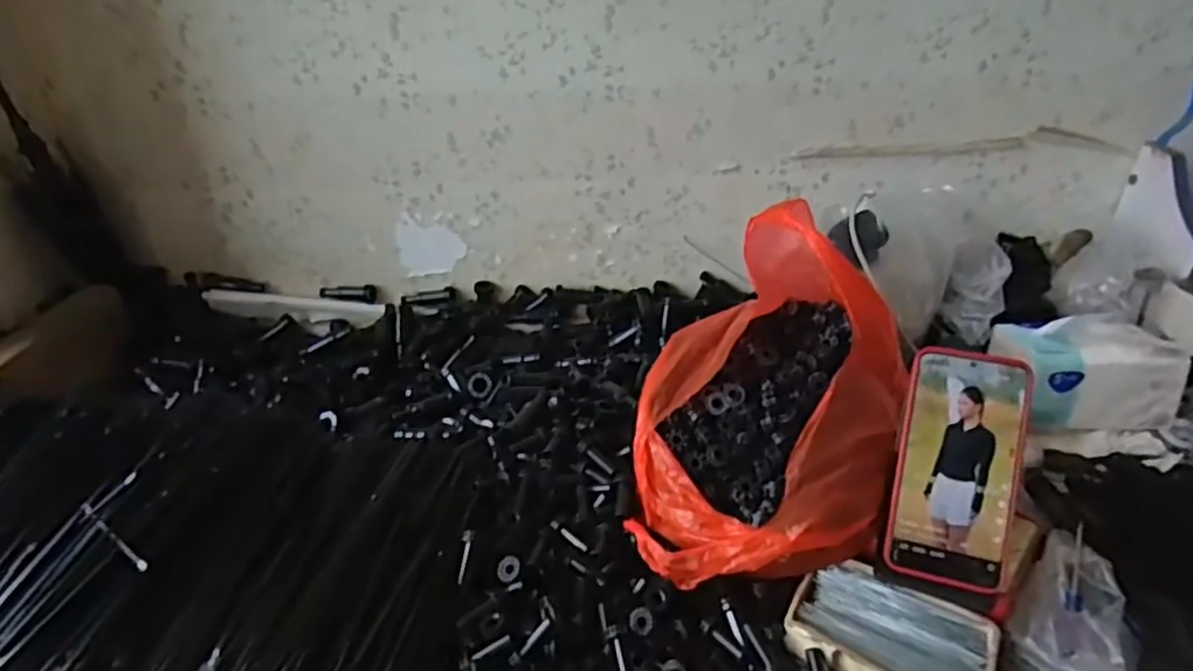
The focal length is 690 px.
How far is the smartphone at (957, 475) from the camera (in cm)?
49.7
